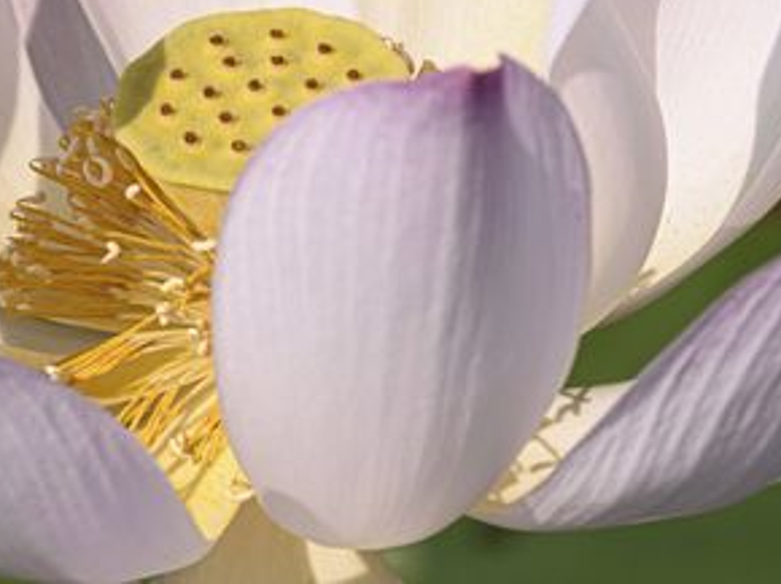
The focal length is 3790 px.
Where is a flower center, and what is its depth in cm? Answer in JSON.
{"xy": [171, 224], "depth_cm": 44.4}
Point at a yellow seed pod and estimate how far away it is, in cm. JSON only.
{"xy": [238, 87], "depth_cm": 43.6}
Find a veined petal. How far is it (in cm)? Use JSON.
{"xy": [612, 22], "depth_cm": 38.7}
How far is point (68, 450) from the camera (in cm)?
35.4
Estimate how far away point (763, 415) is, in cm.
35.7
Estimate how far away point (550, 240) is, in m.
0.35
